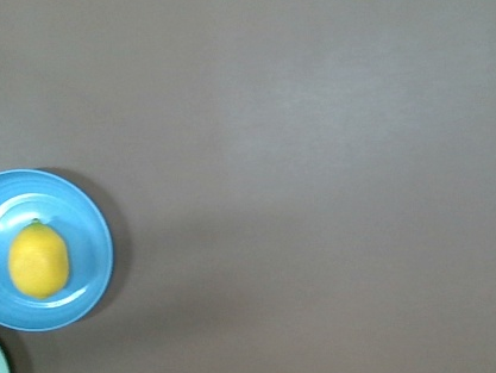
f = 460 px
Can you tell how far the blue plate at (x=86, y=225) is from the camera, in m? 0.554 m
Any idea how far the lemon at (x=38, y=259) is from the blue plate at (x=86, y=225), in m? 0.068 m
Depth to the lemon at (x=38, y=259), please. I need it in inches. 20.1 in
